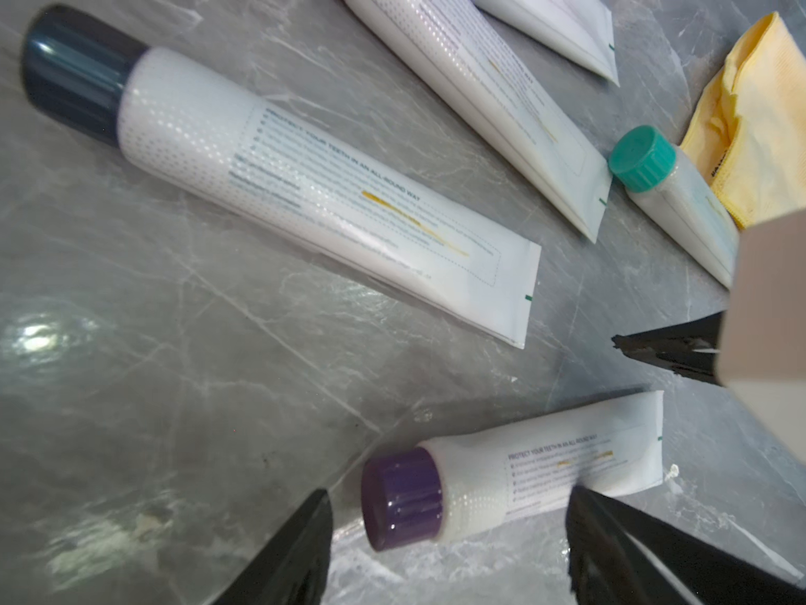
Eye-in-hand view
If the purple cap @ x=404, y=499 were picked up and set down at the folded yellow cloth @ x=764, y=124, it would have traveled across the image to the right.
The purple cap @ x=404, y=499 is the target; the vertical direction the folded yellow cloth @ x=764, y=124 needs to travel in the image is down.
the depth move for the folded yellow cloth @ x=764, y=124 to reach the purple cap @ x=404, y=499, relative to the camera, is closer
